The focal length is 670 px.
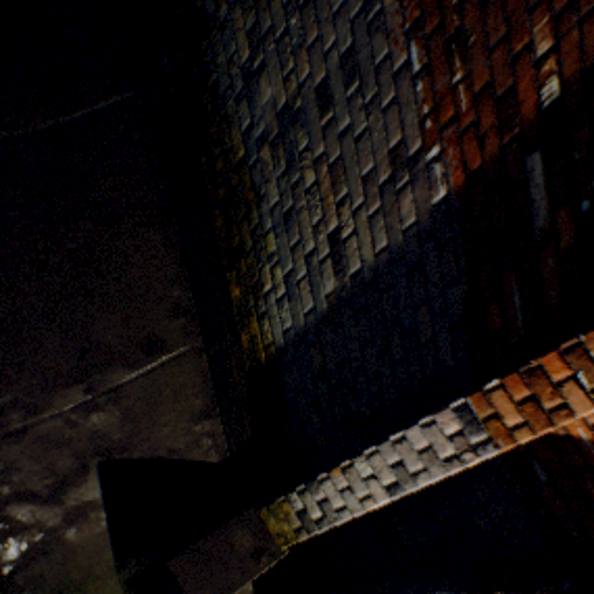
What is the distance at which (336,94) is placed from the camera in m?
3.13

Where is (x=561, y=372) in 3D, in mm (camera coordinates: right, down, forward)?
(960, 286, 2473)

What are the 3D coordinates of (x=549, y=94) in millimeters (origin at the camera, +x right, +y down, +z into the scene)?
(897, -708, 2538)

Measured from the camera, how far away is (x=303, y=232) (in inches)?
134

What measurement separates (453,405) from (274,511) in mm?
1370

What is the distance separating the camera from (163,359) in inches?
147

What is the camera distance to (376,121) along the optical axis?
3.03m

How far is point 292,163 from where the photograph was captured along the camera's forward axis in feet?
11.0

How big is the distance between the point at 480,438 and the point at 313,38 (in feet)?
6.27

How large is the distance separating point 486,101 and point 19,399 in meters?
2.54

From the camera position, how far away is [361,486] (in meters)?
3.21

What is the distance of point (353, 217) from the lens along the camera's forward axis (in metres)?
3.20

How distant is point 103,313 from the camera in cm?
359

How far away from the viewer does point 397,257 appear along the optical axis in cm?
309

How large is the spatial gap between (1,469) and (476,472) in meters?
2.30

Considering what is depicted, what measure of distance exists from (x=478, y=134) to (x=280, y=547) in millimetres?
2391

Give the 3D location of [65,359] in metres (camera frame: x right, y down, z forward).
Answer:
(-1.23, 0.34, 3.46)
